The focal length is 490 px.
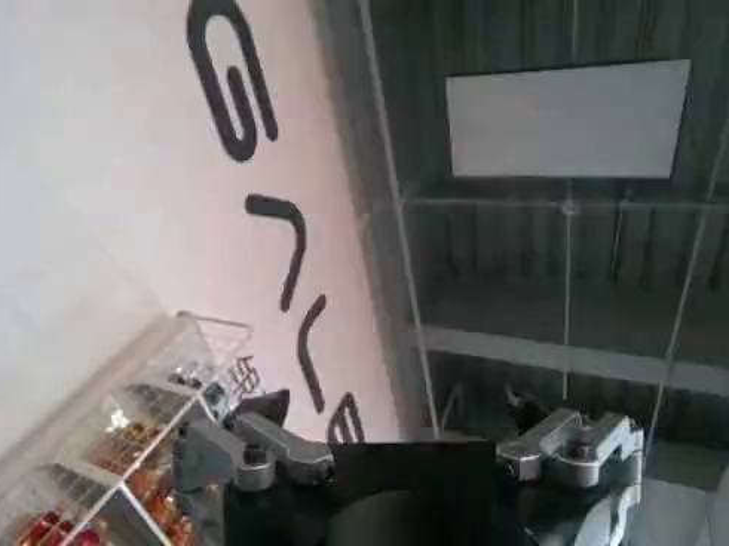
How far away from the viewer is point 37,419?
1.24 meters

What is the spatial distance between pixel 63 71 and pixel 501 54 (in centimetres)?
246.3

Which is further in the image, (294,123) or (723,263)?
(723,263)

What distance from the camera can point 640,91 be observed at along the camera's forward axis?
7.250ft

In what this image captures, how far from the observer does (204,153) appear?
171.4 cm

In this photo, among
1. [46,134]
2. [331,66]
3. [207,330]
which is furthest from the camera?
[331,66]

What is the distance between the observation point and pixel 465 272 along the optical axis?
4.19 metres

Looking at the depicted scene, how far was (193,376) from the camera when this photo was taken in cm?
158.6

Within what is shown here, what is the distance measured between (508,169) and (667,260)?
60.91 inches

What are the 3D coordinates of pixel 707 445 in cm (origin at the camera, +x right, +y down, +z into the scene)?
(281.8, 141.8, 389.2)

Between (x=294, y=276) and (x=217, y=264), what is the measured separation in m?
0.53

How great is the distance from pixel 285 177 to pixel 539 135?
1.33 m

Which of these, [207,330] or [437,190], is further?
[437,190]

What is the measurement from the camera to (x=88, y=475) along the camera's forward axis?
1.15 metres

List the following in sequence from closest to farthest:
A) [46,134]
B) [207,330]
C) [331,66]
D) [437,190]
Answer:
1. [46,134]
2. [207,330]
3. [331,66]
4. [437,190]

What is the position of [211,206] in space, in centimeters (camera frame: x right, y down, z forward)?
(-54.3, -23.4, 177.0)

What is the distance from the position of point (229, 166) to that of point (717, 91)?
8.457 ft

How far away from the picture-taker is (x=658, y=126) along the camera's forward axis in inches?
89.23

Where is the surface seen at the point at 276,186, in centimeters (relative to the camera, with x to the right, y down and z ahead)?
(-37.4, -37.1, 212.7)

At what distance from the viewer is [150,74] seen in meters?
1.49

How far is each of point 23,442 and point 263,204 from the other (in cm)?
117.0

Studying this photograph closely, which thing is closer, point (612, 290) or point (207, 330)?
point (207, 330)

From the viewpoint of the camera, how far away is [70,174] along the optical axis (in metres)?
1.29
